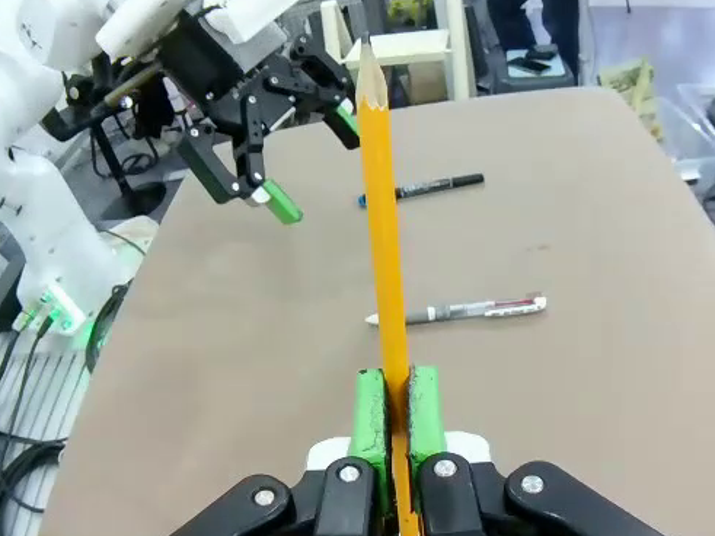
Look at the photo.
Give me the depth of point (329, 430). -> 35.7cm
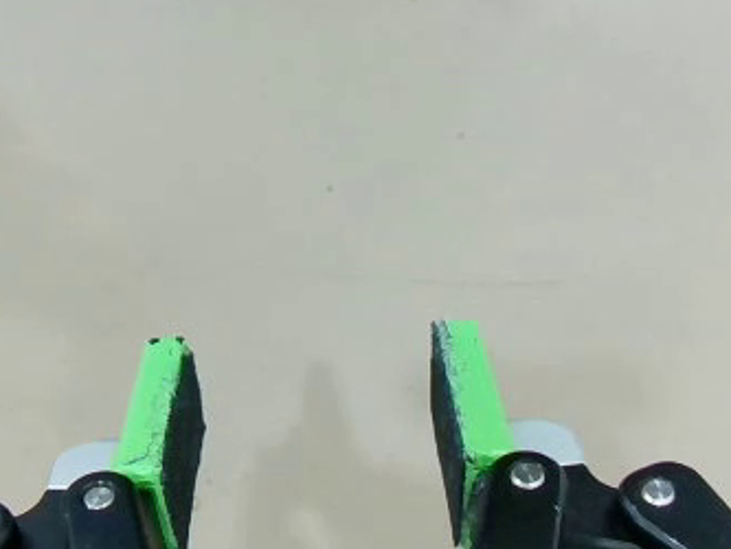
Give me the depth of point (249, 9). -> 30.5cm
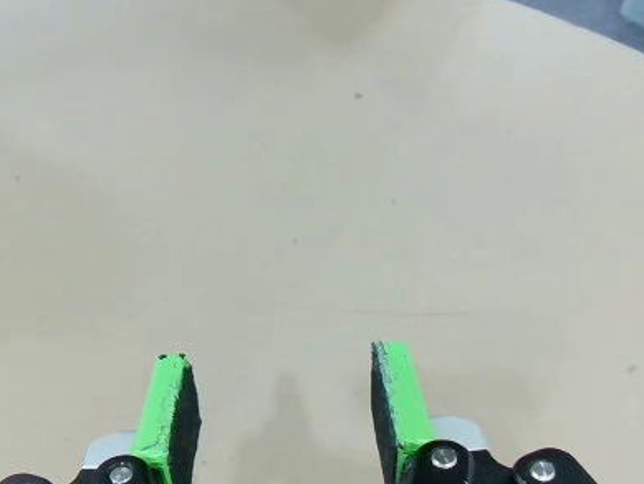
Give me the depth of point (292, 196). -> 29.6cm
